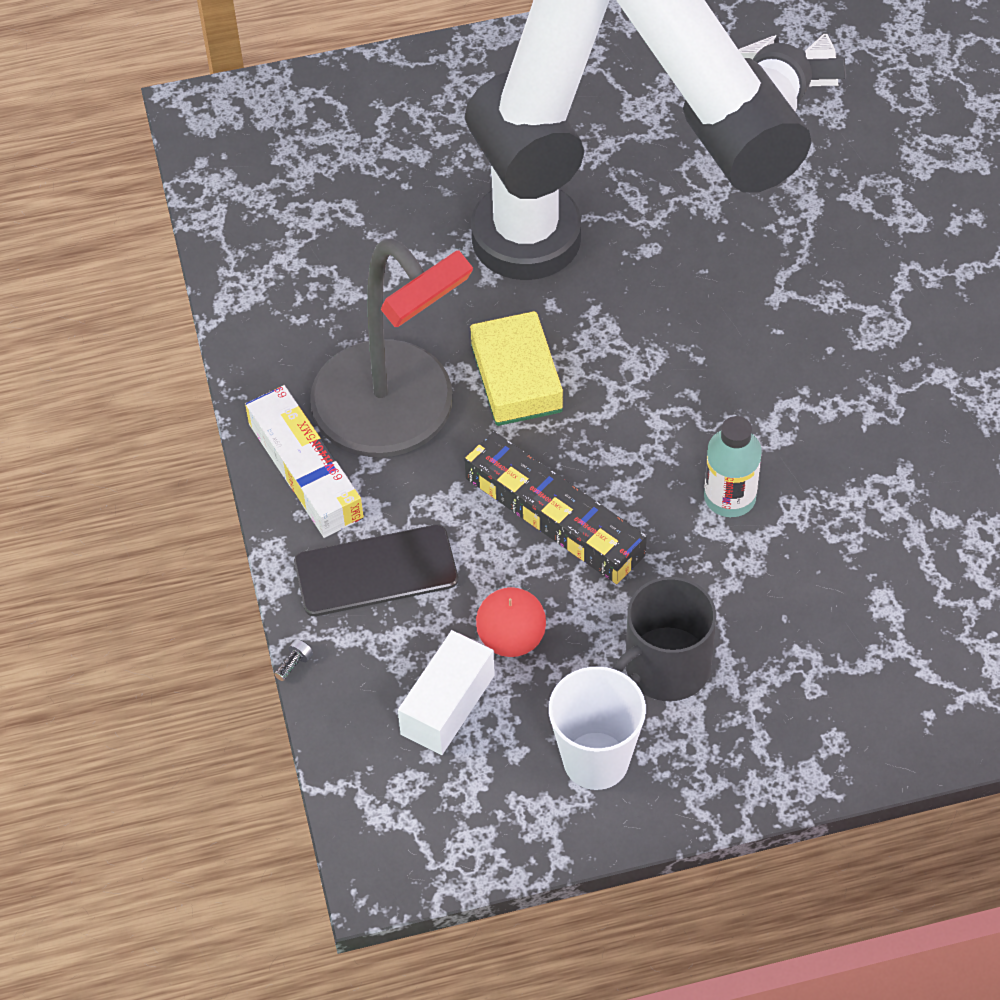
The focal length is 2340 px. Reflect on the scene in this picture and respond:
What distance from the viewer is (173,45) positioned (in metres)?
3.95

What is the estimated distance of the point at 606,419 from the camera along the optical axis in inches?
96.72

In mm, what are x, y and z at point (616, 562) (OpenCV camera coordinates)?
(115, 62, 2311)

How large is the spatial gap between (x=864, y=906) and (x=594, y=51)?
114.8cm

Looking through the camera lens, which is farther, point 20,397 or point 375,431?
point 20,397

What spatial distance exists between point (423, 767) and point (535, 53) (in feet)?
2.37

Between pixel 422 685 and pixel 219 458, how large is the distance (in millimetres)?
1308

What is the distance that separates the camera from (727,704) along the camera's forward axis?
2260 mm

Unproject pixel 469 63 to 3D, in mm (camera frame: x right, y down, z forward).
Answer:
(-36, -514, 2756)

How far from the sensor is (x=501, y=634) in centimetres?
225.1

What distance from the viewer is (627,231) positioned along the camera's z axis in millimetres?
2603

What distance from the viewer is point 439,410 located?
2.45 meters

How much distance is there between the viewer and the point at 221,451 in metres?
3.47

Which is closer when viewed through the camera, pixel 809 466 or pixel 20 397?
pixel 809 466

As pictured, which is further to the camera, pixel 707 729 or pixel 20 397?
pixel 20 397

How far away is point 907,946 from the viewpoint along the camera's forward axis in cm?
181.0

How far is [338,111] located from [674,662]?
86.8cm
